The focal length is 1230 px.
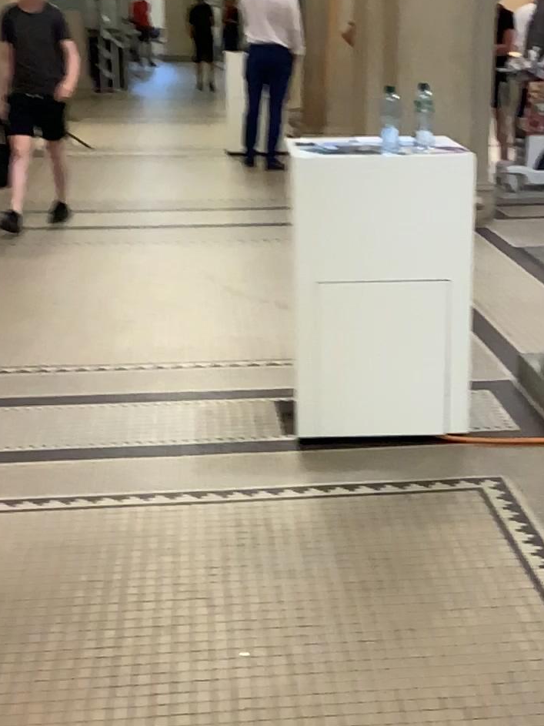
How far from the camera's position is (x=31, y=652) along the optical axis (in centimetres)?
288

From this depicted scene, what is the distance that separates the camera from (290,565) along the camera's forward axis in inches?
130

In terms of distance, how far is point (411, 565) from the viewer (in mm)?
3298

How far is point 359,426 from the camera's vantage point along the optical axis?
165 inches

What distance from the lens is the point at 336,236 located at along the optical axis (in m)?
4.03

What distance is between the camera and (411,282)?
4069 mm

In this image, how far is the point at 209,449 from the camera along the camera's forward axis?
410 cm

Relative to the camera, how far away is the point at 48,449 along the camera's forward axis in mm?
4109
